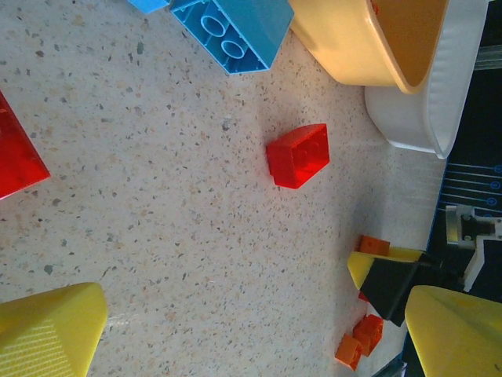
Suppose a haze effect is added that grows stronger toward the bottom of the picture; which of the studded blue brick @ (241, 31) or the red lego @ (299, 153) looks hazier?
the red lego
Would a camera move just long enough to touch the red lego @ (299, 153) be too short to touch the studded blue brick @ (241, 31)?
no
